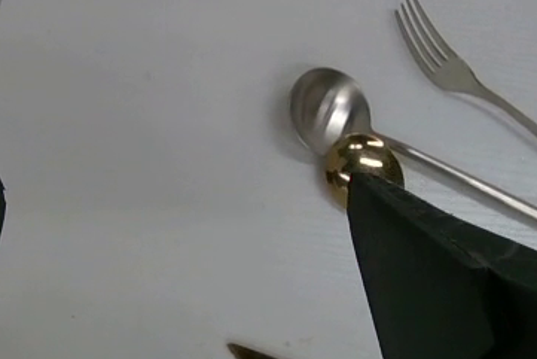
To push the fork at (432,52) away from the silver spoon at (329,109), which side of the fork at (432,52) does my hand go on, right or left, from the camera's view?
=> Left
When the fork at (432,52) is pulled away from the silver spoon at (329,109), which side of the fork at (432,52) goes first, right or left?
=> Right
